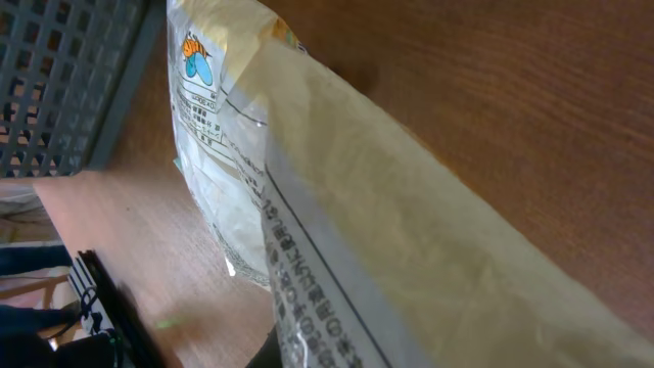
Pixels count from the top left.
depth of pixel (125, 307)
In centimetres, please. Round it.

51 centimeters

How far is pixel (46, 253) from where the picture was taken? In centimetres, please. Round it.

177 centimeters

Where along the depth axis is pixel (66, 150), counting from the camera? In centimetres, please. Round it.

51 centimeters

Does pixel (582, 96) fall at a range of less than 17 centimeters from the camera?

No

How far off is pixel (132, 116) from whoever took this picture? In centimetres, please. Round it.

54 centimeters

please estimate depth for pixel (479, 164)
In centimetres, please. Round it.

26 centimeters

